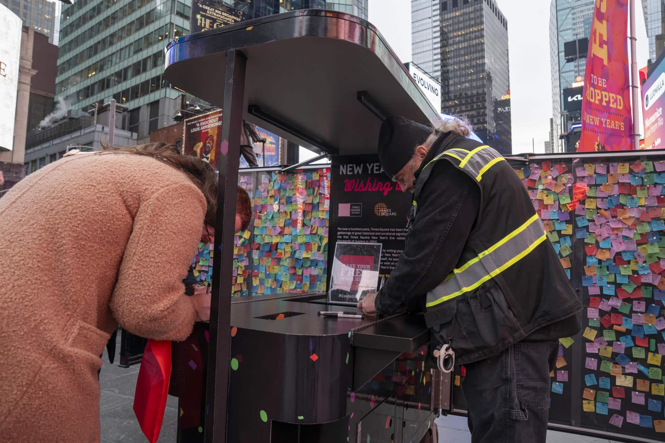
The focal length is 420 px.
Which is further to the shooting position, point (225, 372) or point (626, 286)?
point (626, 286)

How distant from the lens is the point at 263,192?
4883 mm

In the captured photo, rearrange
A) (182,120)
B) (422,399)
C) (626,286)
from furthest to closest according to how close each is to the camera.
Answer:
(182,120) > (626,286) > (422,399)

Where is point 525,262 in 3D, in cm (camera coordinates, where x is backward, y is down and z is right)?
(-154, 15, 71)

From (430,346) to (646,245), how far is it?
8.72 ft

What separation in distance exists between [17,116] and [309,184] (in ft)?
78.9

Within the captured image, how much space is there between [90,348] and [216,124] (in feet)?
32.9

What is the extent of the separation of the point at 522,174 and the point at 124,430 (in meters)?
3.96

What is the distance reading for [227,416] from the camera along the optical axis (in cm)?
147

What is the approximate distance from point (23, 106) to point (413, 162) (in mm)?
26462

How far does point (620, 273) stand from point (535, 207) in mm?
844

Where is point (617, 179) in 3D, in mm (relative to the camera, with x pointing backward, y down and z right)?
(-3443, -348, 2353)

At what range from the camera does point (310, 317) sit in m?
1.82

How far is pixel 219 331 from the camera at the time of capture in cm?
134

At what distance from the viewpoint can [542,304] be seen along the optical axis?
1525 mm

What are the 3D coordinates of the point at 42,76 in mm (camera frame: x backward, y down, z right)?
(-41125, -14352, -28687)

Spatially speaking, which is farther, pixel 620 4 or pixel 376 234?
pixel 620 4

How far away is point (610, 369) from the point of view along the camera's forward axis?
3385 millimetres

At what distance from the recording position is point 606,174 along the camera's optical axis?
348cm

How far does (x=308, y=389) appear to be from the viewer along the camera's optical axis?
1339 mm

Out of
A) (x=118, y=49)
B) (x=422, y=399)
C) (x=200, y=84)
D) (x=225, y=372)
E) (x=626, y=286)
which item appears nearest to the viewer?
(x=225, y=372)

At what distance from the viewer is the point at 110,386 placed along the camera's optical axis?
13.9 feet

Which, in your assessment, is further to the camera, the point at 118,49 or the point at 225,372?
the point at 118,49
